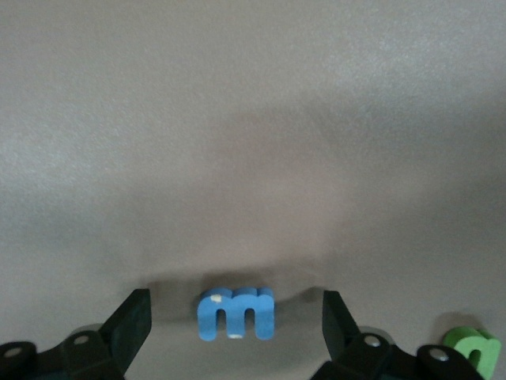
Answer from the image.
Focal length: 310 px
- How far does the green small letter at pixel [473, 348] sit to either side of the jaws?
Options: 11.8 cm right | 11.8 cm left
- 11.8 cm right
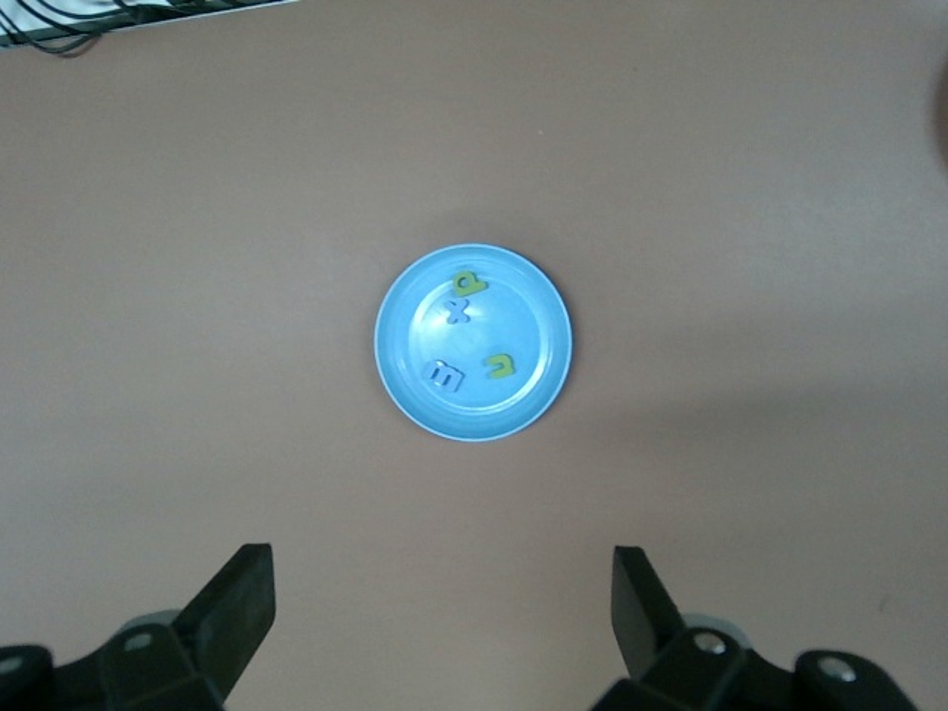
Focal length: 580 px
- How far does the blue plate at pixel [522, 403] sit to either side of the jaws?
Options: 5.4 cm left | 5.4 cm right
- 5.4 cm right
